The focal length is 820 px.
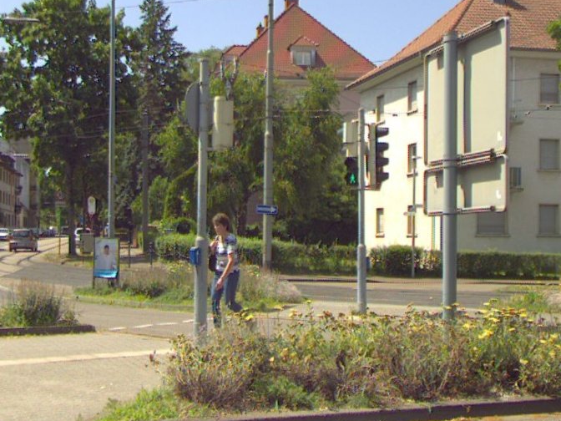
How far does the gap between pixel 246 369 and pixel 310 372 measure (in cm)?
53

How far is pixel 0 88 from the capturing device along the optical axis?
41.0 metres

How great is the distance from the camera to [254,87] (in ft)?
115

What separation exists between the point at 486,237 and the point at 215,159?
13.2 metres

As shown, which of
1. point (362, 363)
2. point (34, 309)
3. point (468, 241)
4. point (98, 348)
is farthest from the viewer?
point (468, 241)

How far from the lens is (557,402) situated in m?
7.62

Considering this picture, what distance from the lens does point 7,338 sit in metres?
9.58

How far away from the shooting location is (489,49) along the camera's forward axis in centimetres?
812

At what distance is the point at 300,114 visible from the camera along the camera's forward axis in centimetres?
3498

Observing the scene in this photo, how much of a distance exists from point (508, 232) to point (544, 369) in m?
32.4

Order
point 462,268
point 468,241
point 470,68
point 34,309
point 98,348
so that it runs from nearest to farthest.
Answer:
point 470,68 → point 98,348 → point 34,309 → point 462,268 → point 468,241

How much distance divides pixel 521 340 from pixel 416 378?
137 centimetres

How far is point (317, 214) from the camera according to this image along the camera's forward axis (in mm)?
49910

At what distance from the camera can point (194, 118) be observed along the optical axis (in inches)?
395

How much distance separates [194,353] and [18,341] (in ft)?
11.5

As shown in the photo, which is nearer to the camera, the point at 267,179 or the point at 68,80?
the point at 267,179

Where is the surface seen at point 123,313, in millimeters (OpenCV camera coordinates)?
(-2570, 1608, 13090)

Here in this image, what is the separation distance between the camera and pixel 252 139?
35181 millimetres

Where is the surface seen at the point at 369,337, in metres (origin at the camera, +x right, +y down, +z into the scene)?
(0.76, 1.07, 7.31)

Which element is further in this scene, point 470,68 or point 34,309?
point 34,309

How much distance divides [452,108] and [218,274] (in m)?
4.09

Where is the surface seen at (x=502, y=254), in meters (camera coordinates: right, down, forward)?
(8.98, 1.75, 35.09)

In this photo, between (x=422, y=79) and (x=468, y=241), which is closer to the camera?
(x=422, y=79)
